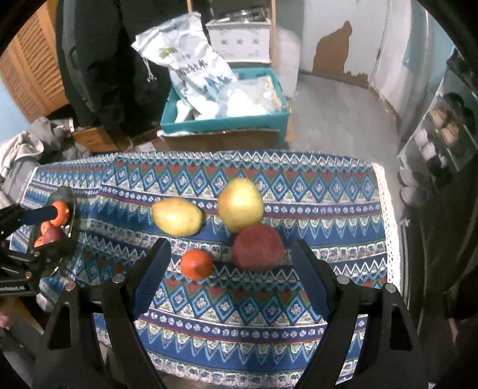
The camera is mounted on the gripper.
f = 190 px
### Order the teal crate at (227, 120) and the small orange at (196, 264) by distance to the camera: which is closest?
small orange

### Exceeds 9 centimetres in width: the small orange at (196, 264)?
no

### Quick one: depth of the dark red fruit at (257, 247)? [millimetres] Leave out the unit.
223

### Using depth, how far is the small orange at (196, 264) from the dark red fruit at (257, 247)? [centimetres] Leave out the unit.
8.7

